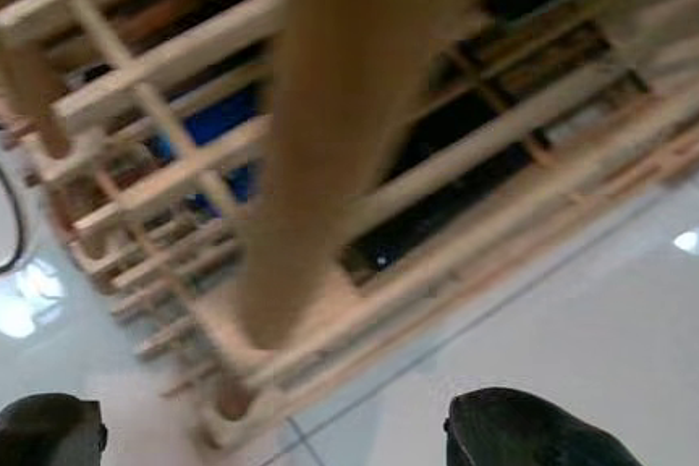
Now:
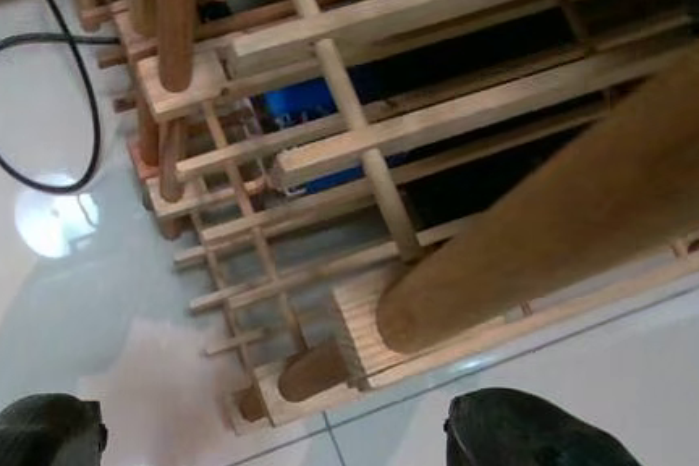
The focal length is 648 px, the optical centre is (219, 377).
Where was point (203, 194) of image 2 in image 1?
[125, 245]
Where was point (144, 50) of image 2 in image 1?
[24, 127]
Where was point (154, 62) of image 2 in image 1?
[36, 135]
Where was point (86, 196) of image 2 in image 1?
[22, 272]
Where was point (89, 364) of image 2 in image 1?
hidden
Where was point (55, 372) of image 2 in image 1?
hidden
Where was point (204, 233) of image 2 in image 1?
[117, 280]
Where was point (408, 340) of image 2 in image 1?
[275, 333]
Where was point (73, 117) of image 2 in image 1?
out of view
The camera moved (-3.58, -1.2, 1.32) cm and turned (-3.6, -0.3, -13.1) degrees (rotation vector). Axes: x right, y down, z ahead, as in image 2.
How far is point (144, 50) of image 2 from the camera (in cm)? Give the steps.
Match in image 1: (24, 127)
Lens distortion: small
Without the rotation = (24, 127) rotated by (3.6, 0.3, 13.1) degrees = (90, 41)
Shift in x = 90 − 144 = -54 px
Pixels from centre = 90 − 219 = -129 px
Depth = (focal length × move right − pixels from centre × move ahead) ÷ shift = (648 × (-3.58) − (-129) × 1.32) ÷ (-54) = (-2319.84 − (-170.28)) ÷ (-54) = -2149.56 ÷ (-54) = 39.8 cm
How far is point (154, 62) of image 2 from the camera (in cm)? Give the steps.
Match in image 1: (36, 135)
Lens distortion: small
Without the rotation = (36, 135) rotated by (3.6, 0.3, 13.1) degrees = (100, 52)
Shift in x = 100 − 154 = -54 px
Pixels from centre = 100 − 219 = -119 px
Depth = (focal length × move right − pixels from centre × move ahead) ÷ shift = (648 × (-3.58) − (-119) × 1.32) ÷ (-54) = (-2319.84 − (-157.08)) ÷ (-54) = -2162.76 ÷ (-54) = 40.1 cm
